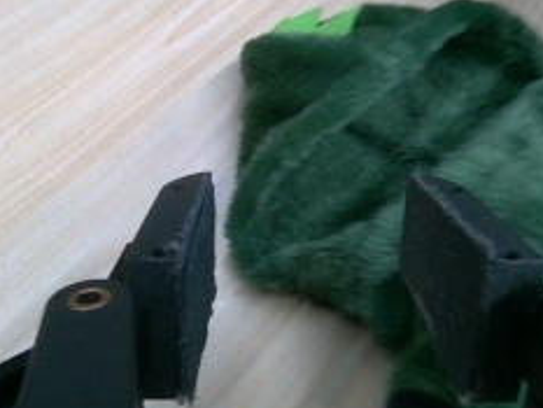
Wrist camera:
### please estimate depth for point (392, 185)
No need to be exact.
7 inches.

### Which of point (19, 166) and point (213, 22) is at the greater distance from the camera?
Point (213, 22).

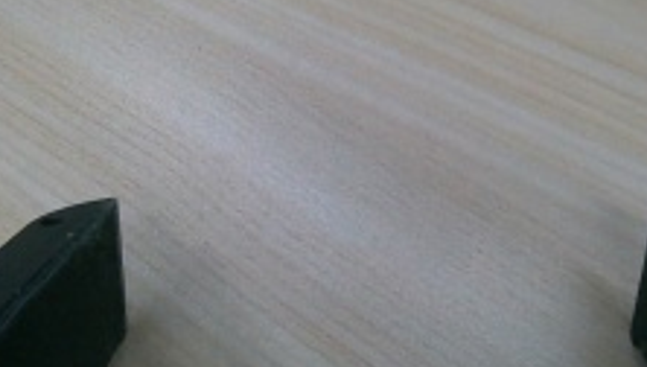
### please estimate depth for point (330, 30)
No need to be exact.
5 inches.

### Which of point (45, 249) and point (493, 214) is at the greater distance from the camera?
Point (493, 214).

